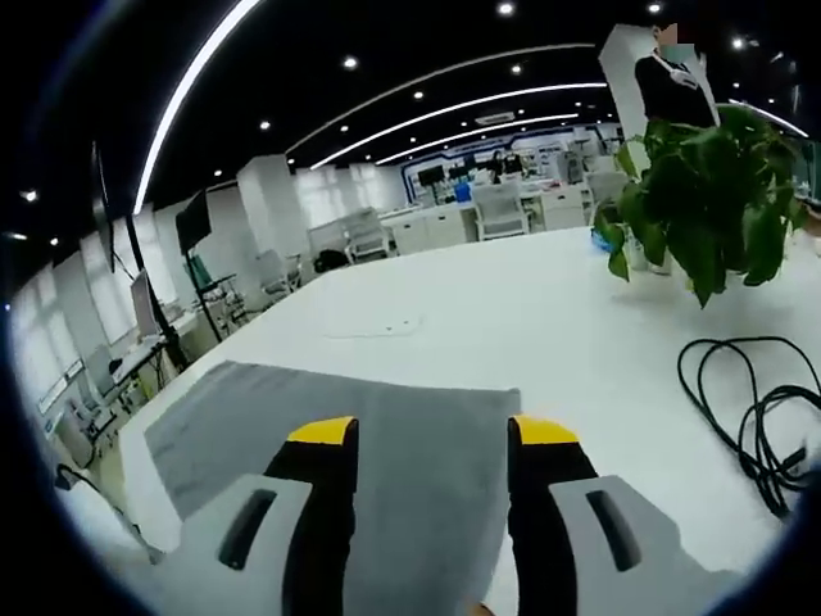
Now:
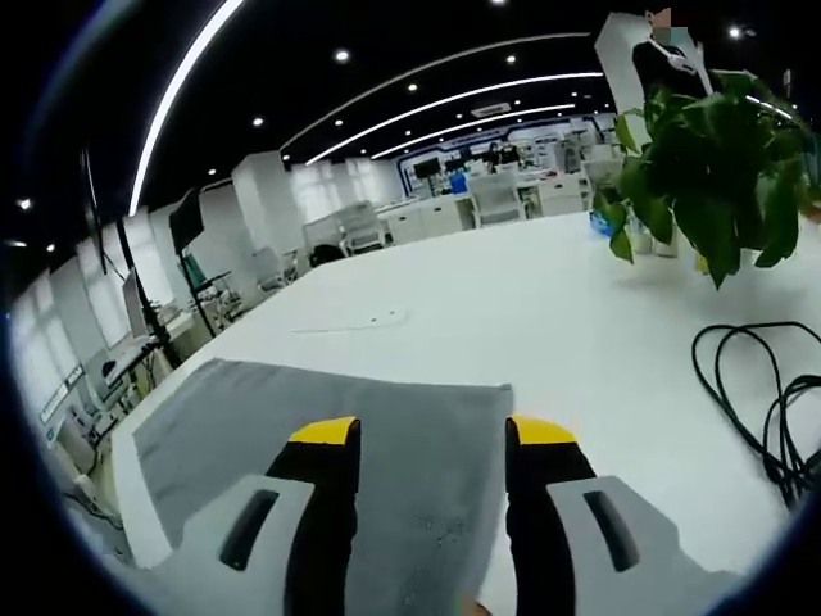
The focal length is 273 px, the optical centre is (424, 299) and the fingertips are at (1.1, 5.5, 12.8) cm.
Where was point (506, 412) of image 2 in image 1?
[510, 413]
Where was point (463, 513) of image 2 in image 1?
[469, 513]
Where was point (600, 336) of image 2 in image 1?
[597, 348]
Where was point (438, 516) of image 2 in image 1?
[443, 516]
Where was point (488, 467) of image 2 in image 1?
[494, 468]
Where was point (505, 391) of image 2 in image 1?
[512, 394]
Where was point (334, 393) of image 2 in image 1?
[353, 396]
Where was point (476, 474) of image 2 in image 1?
[482, 474]
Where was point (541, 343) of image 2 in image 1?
[544, 353]
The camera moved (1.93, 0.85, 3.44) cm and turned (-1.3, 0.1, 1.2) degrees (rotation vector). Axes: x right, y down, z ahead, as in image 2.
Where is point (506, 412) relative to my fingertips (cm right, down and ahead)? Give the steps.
Match in image 1: (510, 413)
Lens distortion: small
Corrected for the turn = (510, 413) rotated by (1.3, -0.1, -1.2) degrees = (511, 404)
Shift in y = 404 - 412 = -8 px, too small to triangulate
Estimated depth: about 21.7 cm
Right of the camera: about 7.1 cm
Down from the camera: about 9.9 cm
From the fingertips = (right, down, depth) - fingertips = (7.1, 9.9, 21.7) - (1.1, 5.5, 12.8) = (6.0, 4.4, 8.9) cm
Would the fingertips close on that exact spot? no
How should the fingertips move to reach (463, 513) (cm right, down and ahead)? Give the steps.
Match in image 1: (469, 513)
Lens distortion: too large to triangulate
Estimated depth: about 14.2 cm
Right of the camera: about 2.7 cm
Down from the camera: about 14.7 cm
From the fingertips = (right, down, depth) - fingertips = (2.7, 14.7, 14.2) - (1.1, 5.5, 12.8) = (1.6, 9.2, 1.4) cm
Would the fingertips close on that exact spot? no
